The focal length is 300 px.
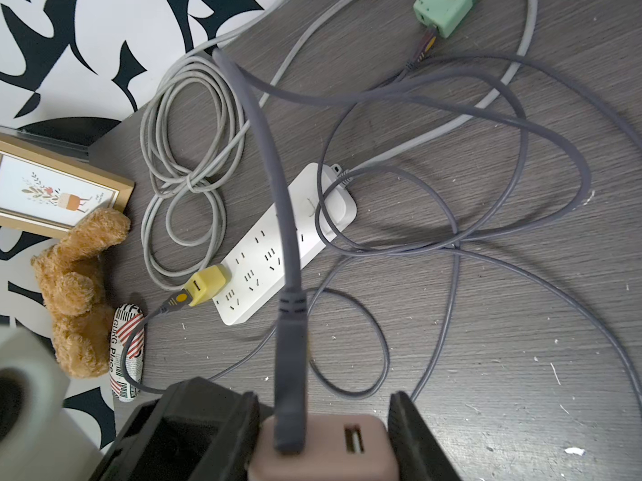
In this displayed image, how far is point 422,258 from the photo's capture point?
30.4 cm

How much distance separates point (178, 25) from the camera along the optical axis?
423 millimetres

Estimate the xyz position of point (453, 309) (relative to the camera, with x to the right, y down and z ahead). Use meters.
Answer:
(0.127, 0.062, 0.289)

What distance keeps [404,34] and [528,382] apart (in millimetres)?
332

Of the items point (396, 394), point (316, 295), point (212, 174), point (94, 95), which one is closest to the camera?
point (396, 394)

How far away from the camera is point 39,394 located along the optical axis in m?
0.086

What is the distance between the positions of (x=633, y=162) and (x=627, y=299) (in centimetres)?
9.7

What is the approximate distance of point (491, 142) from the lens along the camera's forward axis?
27.1 centimetres

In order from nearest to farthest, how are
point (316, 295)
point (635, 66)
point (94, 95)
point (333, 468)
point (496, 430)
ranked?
point (333, 468)
point (635, 66)
point (496, 430)
point (316, 295)
point (94, 95)

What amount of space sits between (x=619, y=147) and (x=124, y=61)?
0.616 meters

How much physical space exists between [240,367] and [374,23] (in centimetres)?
43.5

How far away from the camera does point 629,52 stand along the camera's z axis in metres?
0.223

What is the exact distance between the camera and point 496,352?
0.271 m

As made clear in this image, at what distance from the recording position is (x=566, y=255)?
24.4 centimetres

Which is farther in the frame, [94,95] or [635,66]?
[94,95]

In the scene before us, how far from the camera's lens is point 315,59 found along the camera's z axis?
1.200ft

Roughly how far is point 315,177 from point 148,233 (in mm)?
347

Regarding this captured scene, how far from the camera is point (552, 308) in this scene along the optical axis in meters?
0.249

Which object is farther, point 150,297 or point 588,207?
point 150,297

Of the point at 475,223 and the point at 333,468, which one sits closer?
the point at 333,468

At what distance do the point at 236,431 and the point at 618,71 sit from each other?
0.336 meters

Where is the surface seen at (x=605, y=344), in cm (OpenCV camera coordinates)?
(22.2, 7.5, 23.3)

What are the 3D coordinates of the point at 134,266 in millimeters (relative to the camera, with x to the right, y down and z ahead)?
(-335, 42, 555)
